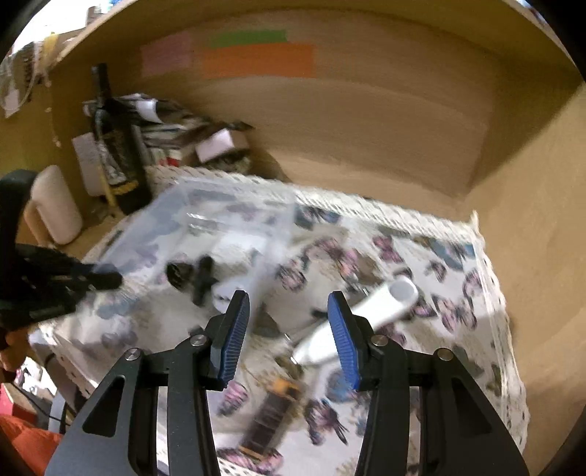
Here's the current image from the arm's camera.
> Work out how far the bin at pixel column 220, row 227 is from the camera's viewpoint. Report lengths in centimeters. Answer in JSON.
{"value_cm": 31.2}
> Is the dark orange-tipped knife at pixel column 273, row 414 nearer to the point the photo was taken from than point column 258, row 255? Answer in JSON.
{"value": true}
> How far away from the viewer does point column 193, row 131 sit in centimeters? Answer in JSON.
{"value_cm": 33.6}
